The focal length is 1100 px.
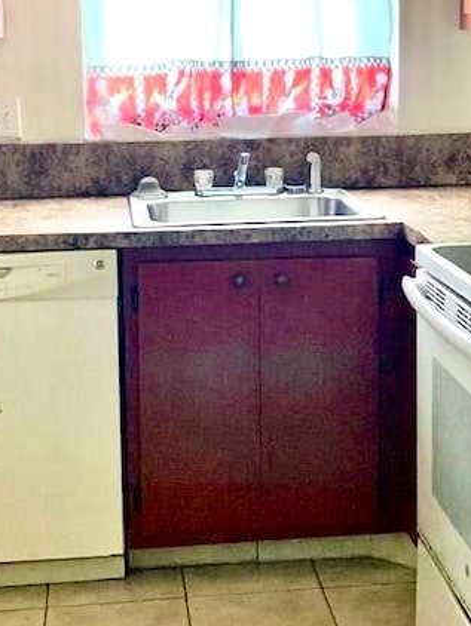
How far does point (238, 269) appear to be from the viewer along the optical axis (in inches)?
104

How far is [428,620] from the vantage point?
242cm

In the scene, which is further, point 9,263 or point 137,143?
point 137,143

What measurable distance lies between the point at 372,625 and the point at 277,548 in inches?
14.7

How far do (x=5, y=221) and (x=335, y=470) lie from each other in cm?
103

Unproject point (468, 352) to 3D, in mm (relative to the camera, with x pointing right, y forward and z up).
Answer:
(404, 1914, -67)

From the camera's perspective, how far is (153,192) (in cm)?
305

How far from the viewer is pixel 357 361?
2.73 meters

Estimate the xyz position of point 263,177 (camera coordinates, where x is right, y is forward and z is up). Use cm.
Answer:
(8, 316, 39)

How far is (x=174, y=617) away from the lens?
266 centimetres

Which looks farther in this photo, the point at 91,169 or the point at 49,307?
the point at 91,169

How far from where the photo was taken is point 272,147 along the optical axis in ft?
10.3

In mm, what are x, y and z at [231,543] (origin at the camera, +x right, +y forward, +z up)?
(-11, 2862, -583)

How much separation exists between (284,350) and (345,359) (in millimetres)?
154

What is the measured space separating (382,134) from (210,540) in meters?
1.25

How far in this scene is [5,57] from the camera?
302cm

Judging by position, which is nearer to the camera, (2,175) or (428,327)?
(428,327)

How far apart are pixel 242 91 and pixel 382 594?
1403 mm

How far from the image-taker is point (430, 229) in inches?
99.6

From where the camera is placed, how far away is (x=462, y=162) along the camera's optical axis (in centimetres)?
322

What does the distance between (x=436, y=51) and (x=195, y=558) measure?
1.57m
